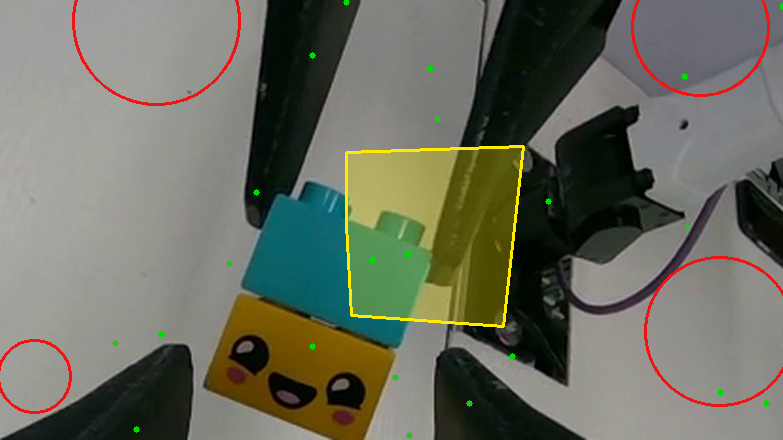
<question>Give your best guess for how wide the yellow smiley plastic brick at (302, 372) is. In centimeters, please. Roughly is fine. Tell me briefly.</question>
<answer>I'd estimate 2 cm.</answer>
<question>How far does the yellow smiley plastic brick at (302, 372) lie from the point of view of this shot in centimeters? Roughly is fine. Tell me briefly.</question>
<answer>I'd say 13 cm.</answer>
